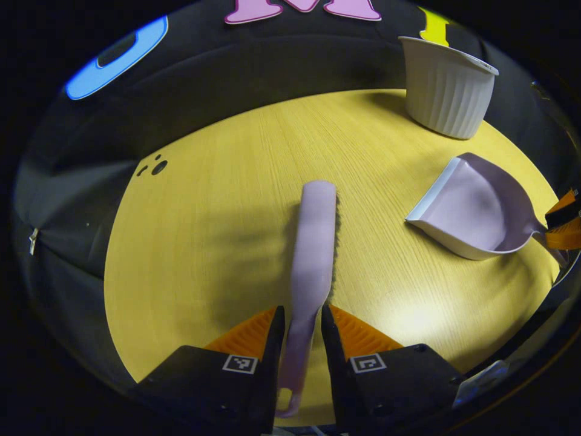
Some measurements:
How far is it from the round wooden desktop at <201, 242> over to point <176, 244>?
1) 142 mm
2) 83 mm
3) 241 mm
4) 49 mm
4) 49 mm
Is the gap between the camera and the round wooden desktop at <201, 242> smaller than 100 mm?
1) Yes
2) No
2) No
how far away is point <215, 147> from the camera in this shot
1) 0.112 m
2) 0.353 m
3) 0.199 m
2) 0.353 m
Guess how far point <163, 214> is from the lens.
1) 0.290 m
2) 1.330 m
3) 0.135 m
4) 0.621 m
1) 0.290 m
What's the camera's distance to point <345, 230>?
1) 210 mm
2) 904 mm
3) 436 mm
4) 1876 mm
1) 210 mm
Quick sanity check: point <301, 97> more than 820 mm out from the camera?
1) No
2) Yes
1) No
